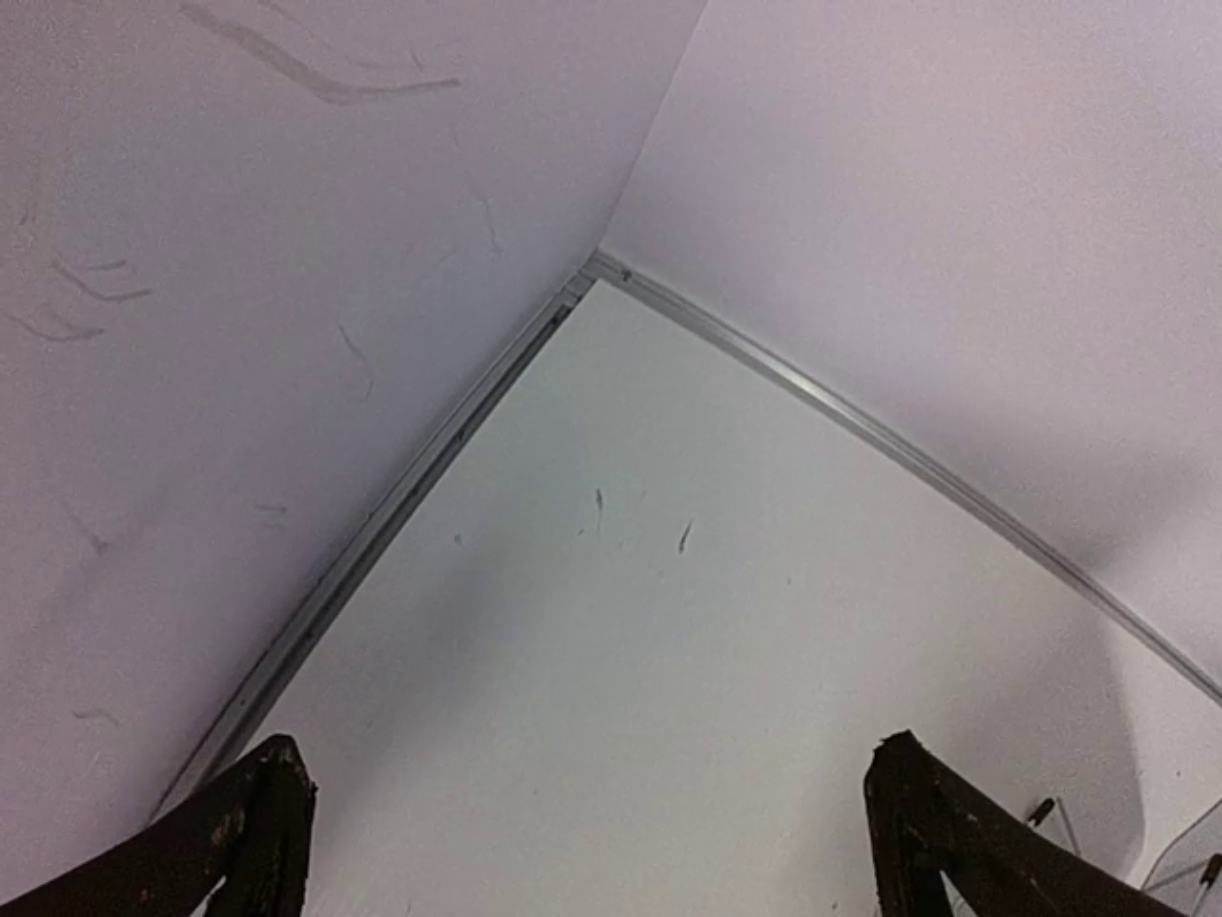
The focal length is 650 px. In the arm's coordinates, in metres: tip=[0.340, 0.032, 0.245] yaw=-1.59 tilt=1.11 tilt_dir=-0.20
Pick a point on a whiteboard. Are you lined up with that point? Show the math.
Whiteboard: at (608, 688)
Where the gripper would land if it went straight down: (427, 824)
Gap right in the picture: about 0.095 m
Gap up in the picture: about 0.085 m
Picture right, in the arm's axes = (cos(yaw), sin(yaw)) = (cos(-1.59), sin(-1.59)) = (-0.019, -1.000)
Picture up, in the arm's axes = (-sin(yaw), cos(yaw)) = (1.000, -0.019)
Move = gap right * picture right + gap up * picture up = 0.095 * (-0.019, -1.000) + 0.085 * (1.000, -0.019) = (0.083, -0.097) m
Target = tip + move = (0.340, 0.032) + (0.083, -0.097) = (0.423, -0.065) m
Length of the move = sqrt(0.083^2 + (-0.097)^2) = 0.128 m
Lined up (within 0.02 m)? 0.128 >= 0.02, so no
